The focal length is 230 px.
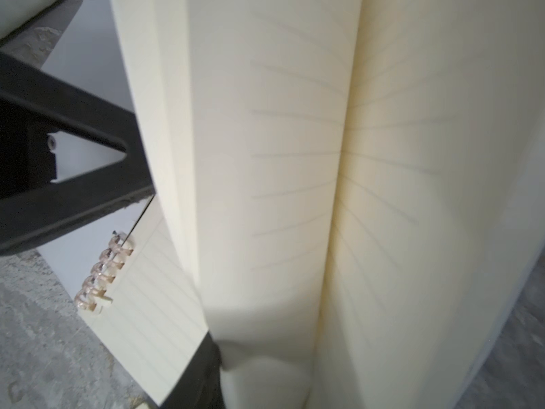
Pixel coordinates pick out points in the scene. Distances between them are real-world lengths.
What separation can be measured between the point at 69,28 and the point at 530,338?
0.38 m

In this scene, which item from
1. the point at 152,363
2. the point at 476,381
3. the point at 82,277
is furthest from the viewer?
the point at 82,277

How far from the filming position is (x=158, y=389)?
13.2cm

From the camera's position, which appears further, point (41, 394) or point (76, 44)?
point (76, 44)

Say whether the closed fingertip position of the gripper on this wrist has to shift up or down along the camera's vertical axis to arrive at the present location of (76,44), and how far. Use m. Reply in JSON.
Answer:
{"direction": "up", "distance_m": 0.183}

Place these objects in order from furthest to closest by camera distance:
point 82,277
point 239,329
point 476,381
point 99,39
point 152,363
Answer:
1. point 99,39
2. point 82,277
3. point 152,363
4. point 476,381
5. point 239,329

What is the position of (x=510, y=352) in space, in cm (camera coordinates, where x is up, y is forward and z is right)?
(-6.1, 10.4, 10.5)

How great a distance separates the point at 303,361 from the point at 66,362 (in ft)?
0.56

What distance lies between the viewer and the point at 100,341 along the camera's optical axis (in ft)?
0.48

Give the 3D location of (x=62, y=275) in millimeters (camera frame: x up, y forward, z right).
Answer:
(-47, 160, -149)

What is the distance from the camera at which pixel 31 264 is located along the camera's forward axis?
16.8cm

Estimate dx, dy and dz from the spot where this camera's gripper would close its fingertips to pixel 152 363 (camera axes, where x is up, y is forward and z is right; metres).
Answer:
(-0.039, 0.040, -0.070)

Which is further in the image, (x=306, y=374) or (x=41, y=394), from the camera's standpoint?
(x=41, y=394)

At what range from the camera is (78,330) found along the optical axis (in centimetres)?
15.1

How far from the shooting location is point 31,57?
0.686ft

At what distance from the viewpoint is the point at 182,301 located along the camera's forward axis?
0.453ft

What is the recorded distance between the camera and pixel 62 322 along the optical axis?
6.09 inches

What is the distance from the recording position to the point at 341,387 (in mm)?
62

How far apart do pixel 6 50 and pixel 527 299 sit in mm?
437

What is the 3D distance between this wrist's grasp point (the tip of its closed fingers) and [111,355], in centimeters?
11.7

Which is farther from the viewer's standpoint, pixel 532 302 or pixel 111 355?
pixel 111 355

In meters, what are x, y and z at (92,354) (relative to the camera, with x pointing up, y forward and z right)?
(-0.090, 0.146, -0.116)

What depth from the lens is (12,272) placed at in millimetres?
171

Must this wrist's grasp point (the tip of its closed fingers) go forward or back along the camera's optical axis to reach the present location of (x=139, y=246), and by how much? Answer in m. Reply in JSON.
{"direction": "forward", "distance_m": 0.055}

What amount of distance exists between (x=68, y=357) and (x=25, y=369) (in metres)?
0.04

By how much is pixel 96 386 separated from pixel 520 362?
225mm

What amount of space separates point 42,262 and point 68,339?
5.7cm
